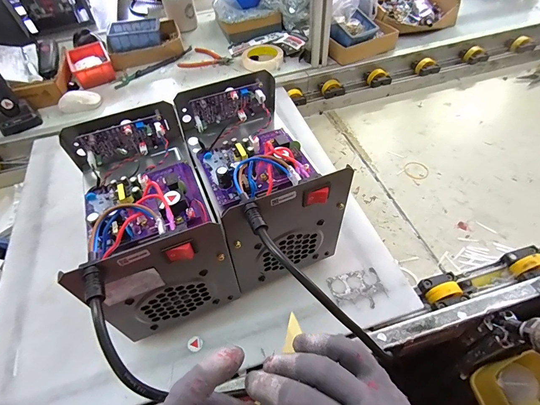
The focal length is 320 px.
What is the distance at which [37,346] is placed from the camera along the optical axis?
1.396 ft

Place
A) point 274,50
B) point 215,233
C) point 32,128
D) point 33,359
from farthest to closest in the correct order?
point 274,50, point 32,128, point 33,359, point 215,233

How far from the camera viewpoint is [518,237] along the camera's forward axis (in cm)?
57.9

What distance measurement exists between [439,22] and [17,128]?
1094 mm

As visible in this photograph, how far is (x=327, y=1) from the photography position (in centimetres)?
71.5

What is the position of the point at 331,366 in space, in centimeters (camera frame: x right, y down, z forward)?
(3.8, 10.2, 20.1)

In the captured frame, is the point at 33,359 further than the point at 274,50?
No

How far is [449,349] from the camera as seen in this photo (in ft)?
1.852

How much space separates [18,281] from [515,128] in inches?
41.24

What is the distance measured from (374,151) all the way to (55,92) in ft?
2.536

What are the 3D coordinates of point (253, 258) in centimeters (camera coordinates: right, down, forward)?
(-2.0, 6.8, 38.9)

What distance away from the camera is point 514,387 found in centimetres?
43.9

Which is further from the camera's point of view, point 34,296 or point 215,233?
point 34,296

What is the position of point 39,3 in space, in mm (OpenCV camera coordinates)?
(-749, -644, 1013)

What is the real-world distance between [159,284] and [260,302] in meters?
0.164

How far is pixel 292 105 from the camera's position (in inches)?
29.46

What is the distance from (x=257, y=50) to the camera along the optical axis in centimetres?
86.0

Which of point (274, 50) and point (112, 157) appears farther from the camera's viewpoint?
point (274, 50)

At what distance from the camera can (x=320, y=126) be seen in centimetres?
80.8

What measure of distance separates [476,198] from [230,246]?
53.5 centimetres

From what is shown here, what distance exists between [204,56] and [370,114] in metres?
0.487

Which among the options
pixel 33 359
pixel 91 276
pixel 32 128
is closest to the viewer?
pixel 91 276

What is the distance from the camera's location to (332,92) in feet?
2.641
